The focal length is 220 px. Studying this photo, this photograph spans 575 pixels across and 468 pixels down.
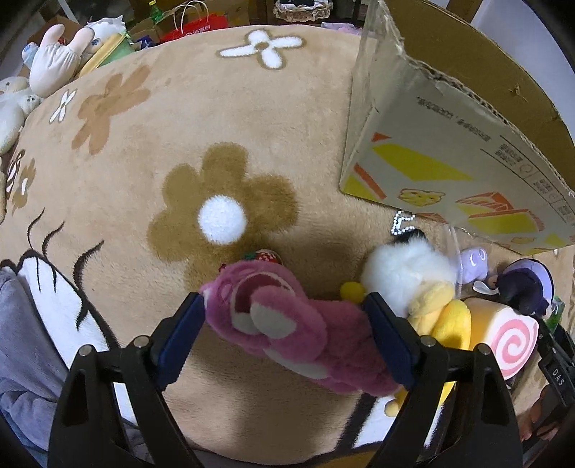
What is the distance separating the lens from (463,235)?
0.140 m

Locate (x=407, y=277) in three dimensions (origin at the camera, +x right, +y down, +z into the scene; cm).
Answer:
(6.4, 2.2, 10.1)

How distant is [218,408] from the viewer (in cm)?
12.6

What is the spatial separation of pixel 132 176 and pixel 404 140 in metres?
0.208

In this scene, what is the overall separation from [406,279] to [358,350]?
4.4 centimetres

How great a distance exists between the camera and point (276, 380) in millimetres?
131

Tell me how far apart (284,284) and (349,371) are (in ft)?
0.174

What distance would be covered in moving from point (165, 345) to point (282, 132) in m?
0.160

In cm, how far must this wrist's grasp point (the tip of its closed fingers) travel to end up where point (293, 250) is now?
3.0

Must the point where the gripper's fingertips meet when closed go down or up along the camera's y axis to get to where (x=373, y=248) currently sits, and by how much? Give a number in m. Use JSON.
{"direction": "up", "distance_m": 0.026}

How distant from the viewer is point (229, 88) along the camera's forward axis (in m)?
0.174

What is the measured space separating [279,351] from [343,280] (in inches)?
2.80

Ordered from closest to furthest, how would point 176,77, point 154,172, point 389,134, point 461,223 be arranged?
point 389,134
point 461,223
point 154,172
point 176,77

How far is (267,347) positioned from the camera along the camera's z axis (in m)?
0.096

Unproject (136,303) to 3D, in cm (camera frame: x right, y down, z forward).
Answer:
(-11.7, 5.4, 14.0)

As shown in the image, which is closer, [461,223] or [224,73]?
[461,223]

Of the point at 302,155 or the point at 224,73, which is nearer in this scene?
the point at 302,155

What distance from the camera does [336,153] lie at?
15.8 cm

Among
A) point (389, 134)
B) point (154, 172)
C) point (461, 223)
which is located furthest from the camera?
point (154, 172)

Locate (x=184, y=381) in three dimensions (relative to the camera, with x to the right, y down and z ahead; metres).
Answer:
(-0.077, 0.113, 0.130)

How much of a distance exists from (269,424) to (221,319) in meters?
0.108

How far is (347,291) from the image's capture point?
0.128m

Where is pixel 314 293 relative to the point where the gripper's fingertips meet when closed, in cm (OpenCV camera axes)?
(2.0, 0.3, 0.9)

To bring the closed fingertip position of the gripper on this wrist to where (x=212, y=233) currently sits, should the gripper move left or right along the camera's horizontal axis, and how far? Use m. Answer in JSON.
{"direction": "left", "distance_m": 0.051}

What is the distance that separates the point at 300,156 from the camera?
0.156m

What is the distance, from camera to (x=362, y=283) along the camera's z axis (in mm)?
125

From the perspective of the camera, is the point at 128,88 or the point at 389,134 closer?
the point at 389,134
